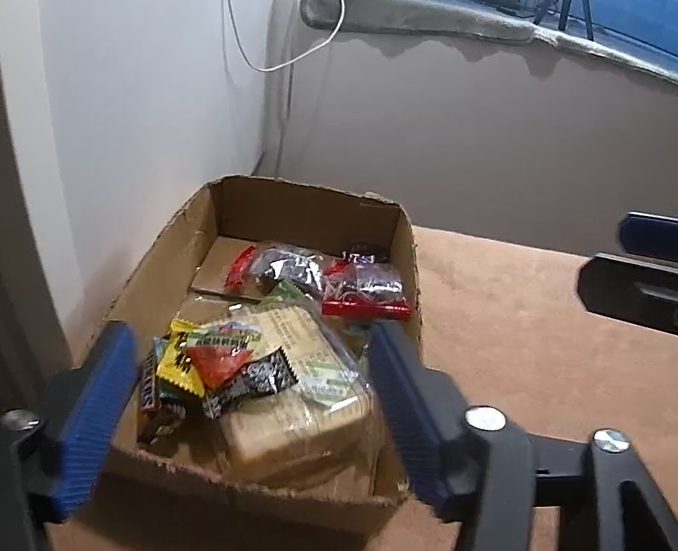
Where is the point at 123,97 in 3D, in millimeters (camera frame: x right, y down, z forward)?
(-152, -126, 285)

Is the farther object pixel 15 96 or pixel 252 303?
pixel 252 303

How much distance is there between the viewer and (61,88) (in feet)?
0.686

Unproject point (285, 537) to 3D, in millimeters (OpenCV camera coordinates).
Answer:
(-21, 139, 214)

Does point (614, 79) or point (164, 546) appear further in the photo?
point (614, 79)

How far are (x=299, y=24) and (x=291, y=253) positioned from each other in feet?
1.787

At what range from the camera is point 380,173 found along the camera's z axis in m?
0.879

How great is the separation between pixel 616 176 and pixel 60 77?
97.9 cm

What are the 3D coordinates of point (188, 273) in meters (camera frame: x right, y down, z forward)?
(-0.115, 0.000, 0.341)

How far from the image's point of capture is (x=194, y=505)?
21.6cm

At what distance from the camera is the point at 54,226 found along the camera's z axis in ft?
0.737

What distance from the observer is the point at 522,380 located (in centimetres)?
32.6

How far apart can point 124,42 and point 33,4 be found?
116 mm

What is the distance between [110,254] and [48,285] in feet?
0.311

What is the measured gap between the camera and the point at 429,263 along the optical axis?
0.423 meters

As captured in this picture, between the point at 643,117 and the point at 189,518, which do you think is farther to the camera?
the point at 643,117

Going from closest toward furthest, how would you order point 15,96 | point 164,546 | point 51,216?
1. point 15,96
2. point 164,546
3. point 51,216

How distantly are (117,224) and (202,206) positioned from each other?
0.235 feet

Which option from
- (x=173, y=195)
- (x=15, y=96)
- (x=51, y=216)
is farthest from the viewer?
(x=173, y=195)

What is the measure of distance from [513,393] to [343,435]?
0.486 ft

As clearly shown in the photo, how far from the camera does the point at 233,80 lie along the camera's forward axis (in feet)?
1.810

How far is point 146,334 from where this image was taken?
0.276m

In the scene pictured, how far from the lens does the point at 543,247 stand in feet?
3.094
